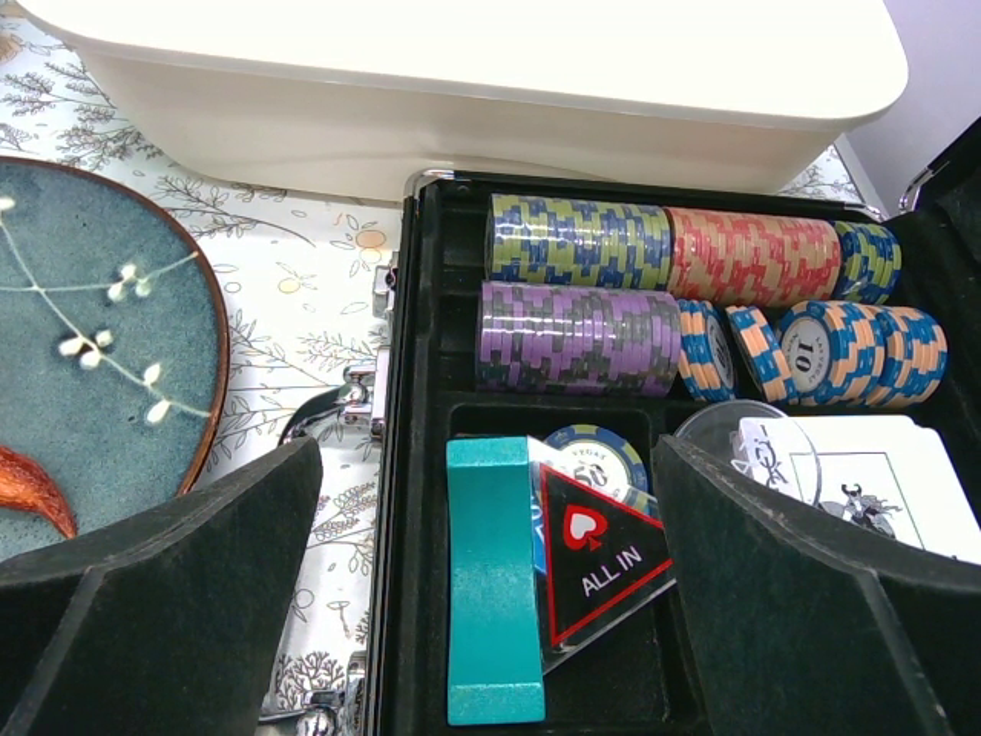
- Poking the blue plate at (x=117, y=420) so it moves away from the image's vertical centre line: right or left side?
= right
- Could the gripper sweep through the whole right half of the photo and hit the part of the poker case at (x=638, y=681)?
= yes
